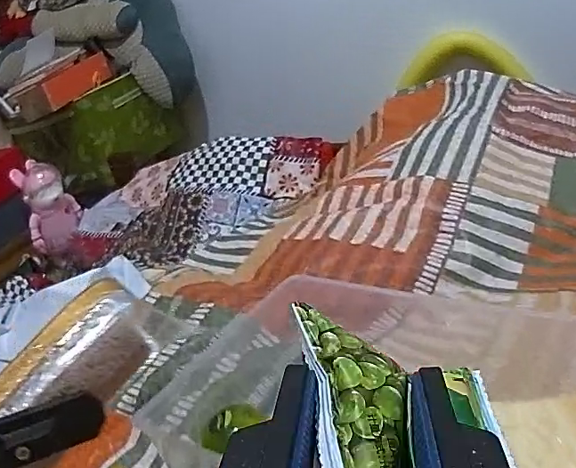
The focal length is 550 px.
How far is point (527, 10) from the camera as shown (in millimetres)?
1281

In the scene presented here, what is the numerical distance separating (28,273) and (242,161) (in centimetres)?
48.9

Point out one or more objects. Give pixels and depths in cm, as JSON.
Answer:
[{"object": "pale cracker block", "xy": [560, 444], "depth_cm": 17.9}, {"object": "green pea packet", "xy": [363, 426], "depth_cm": 11.1}]

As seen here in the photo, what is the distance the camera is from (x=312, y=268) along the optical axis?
0.546m

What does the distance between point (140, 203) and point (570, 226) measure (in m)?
0.922

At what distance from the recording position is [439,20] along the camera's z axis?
1.404 m

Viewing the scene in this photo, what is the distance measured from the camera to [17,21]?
1.724 m

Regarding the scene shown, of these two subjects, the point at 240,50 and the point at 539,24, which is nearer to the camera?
the point at 539,24

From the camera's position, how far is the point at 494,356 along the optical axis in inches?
11.87

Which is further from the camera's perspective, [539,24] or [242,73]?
[242,73]

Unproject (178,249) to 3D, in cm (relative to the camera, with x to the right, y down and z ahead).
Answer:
(-21.4, 2.9, 106.1)

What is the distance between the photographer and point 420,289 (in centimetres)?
50.5

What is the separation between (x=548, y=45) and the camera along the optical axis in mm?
1306

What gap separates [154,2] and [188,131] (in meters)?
0.497

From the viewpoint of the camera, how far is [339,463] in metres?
0.105

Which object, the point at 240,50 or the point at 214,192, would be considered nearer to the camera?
the point at 214,192

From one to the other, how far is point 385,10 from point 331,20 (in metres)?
0.167

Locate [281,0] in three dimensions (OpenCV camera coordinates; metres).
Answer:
(-0.033, -0.706, 1.566)
